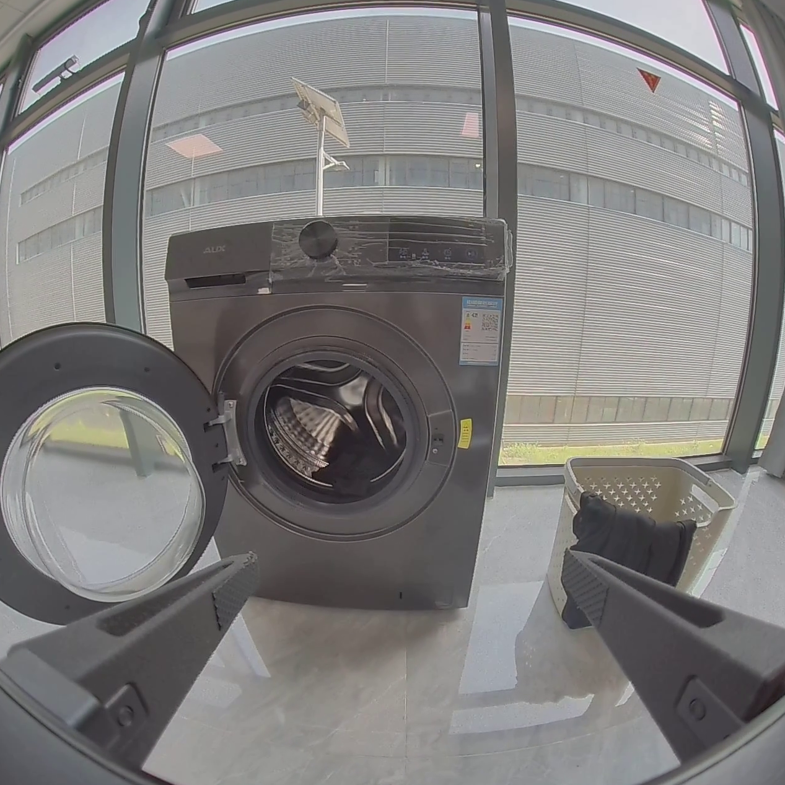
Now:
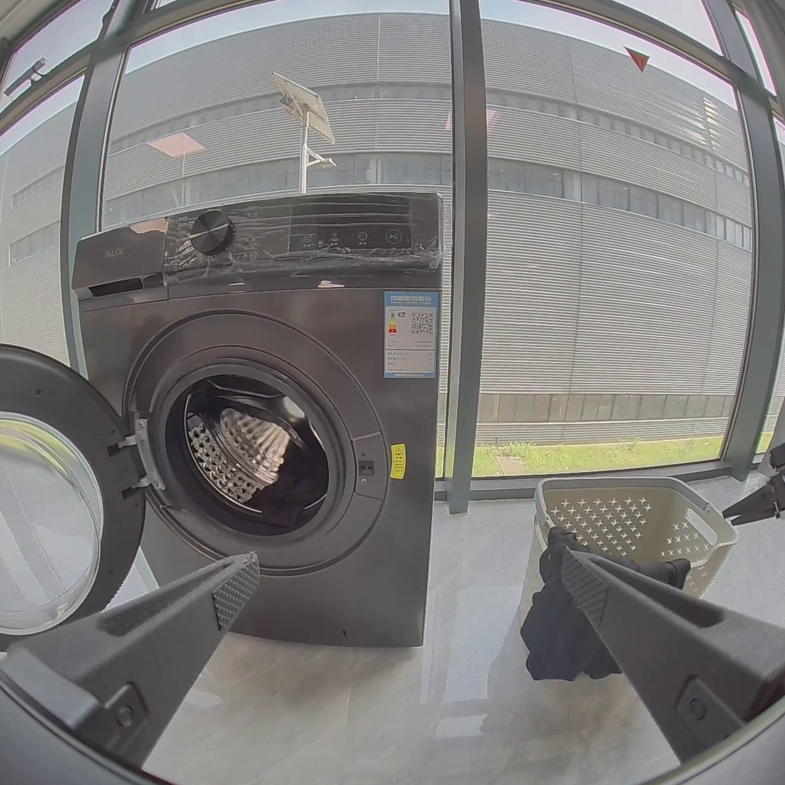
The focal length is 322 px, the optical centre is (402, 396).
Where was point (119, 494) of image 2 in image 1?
[210, 467]
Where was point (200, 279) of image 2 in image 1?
[304, 278]
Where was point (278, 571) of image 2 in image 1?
[347, 537]
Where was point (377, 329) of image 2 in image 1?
[455, 326]
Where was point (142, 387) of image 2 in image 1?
[234, 371]
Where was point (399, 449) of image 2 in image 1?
[467, 423]
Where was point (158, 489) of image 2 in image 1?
[239, 465]
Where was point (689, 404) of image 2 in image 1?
[693, 407]
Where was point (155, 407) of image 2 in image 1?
[247, 389]
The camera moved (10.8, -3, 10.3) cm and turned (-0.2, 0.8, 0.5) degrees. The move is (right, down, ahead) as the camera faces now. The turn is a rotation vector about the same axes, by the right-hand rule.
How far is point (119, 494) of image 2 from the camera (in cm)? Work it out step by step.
Match in image 1: (210, 467)
Lens distortion: too large to triangulate
Depth: about 39.9 cm
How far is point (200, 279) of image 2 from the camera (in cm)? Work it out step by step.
Match in image 1: (304, 278)
Lens distortion: too large to triangulate
Depth: about 37.3 cm
